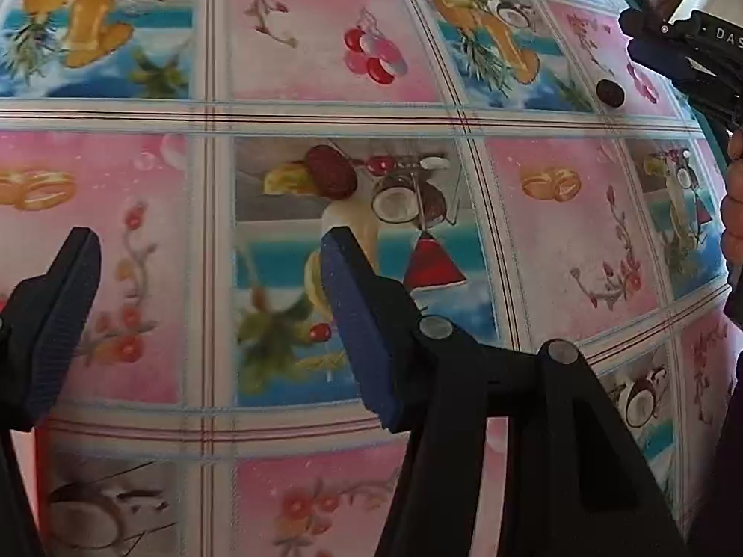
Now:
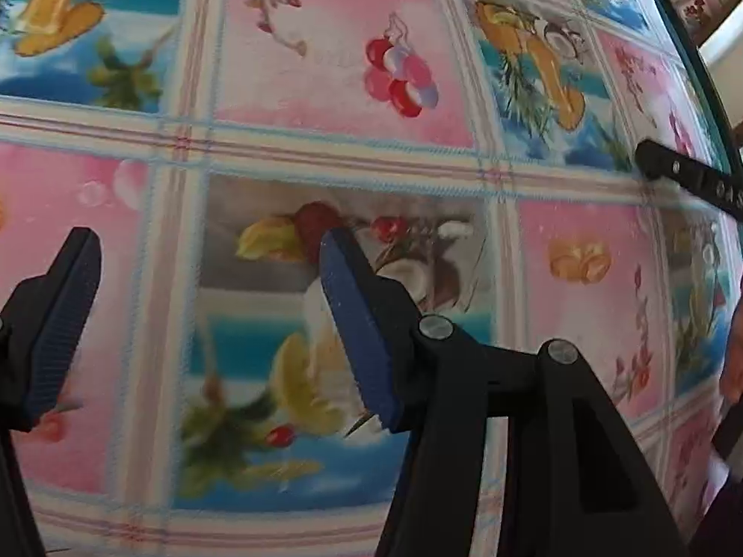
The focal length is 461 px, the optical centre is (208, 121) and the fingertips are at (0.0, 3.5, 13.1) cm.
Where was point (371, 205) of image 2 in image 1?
[363, 149]
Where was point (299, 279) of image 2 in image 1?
[314, 208]
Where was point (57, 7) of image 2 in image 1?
[94, 29]
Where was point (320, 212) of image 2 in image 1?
[324, 154]
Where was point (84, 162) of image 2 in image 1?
[136, 139]
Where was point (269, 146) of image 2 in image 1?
[277, 114]
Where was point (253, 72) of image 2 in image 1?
[257, 63]
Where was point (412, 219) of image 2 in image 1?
[397, 157]
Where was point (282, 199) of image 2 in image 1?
[293, 150]
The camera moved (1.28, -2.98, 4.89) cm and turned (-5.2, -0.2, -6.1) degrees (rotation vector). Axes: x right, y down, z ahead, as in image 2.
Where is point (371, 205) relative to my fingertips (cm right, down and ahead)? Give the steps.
In image 1: (363, 149)
Lens distortion: small
With the camera's turn undone = (363, 149) rotated by (5.2, 0.2, 6.1) degrees = (363, 124)
Disparity in y = 124 - 205 = -81 px
Pixels from centre = 124 - 121 = 3 px
Depth = (focal length * move down - pixels from centre * move ahead) / disparity = (461 * (-2.98) - 3 * 4.89) / (-81) = (-1373.78 - 14.67) / (-81) = -1388.45 / (-81) = 17.1 cm
Right of the camera ~ 6.4 cm
Down from the camera ~ 3.3 cm
Offset = (right, down, depth) - fingertips = (6.4, 3.3, 17.1) - (0.0, 3.5, 13.1) = (6.4, -0.2, 4.0) cm
Between the fingers? no
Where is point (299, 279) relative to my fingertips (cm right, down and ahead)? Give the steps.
In image 1: (314, 208)
Lens distortion: small
With the camera's turn undone = (314, 208) rotated by (5.2, 0.2, 6.1) degrees = (307, 176)
Disparity in y = 176 - 279 = -103 px
Pixels from centre = 176 - 121 = 55 px
Depth = (focal length * move down - pixels from centre * move ahead) / disparity = (461 * (-2.98) - 55 * 4.89) / (-103) = (-1373.78 - 268.95) / (-103) = -1642.73 / (-103) = 15.9 cm
Right of the camera ~ 3.3 cm
Down from the camera ~ 5.8 cm
Offset = (right, down, depth) - fingertips = (3.3, 5.8, 15.9) - (0.0, 3.5, 13.1) = (3.3, 2.3, 2.8) cm
Between the fingers? no
